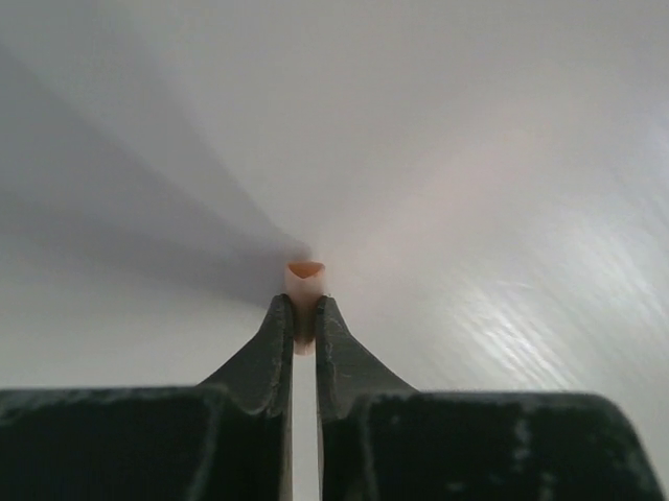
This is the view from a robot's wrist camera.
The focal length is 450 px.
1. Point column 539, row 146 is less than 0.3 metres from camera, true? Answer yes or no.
Yes
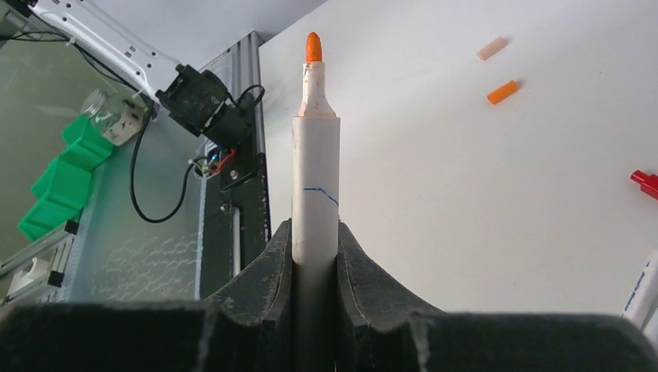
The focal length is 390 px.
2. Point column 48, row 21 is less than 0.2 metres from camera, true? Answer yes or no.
No
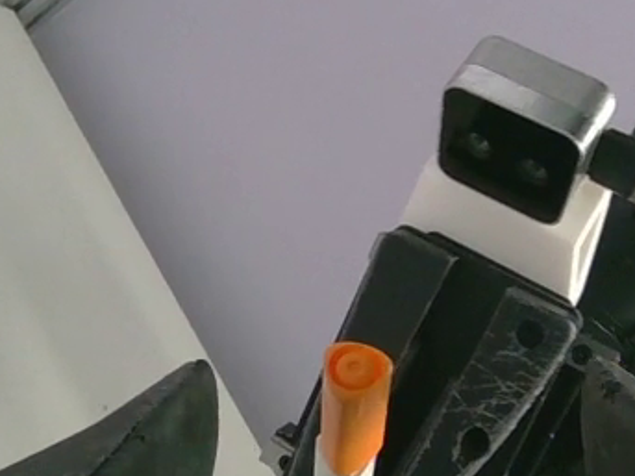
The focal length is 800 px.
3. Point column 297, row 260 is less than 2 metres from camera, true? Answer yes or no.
Yes
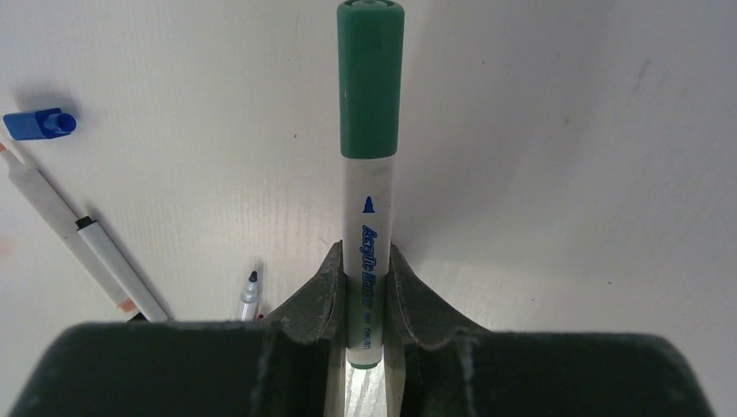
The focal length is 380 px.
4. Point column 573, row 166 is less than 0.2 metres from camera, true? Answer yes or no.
Yes
